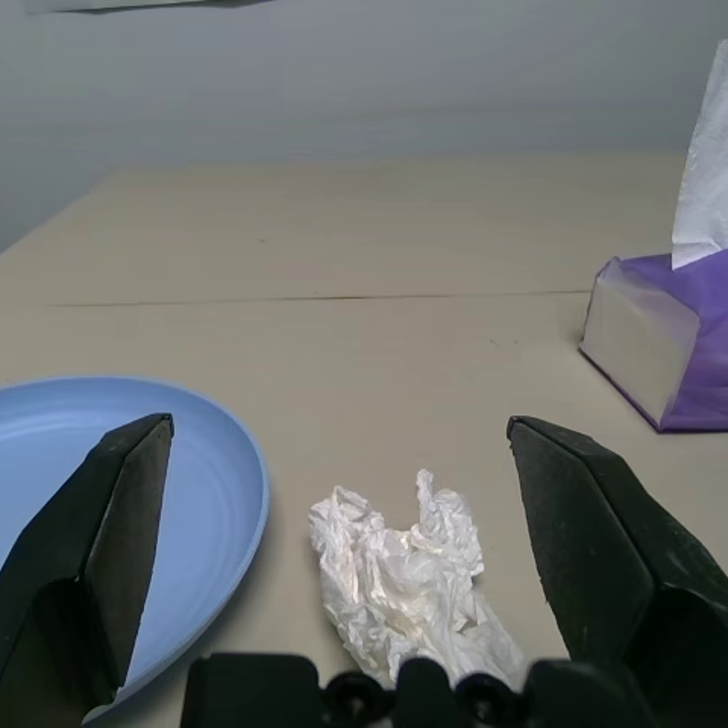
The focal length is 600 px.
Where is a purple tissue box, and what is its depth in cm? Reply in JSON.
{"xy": [680, 337], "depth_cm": 26.8}
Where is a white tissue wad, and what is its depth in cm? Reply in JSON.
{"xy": [402, 599], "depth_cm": 17.1}
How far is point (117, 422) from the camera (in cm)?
29.5
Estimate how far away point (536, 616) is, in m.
0.196
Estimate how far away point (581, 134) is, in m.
1.230
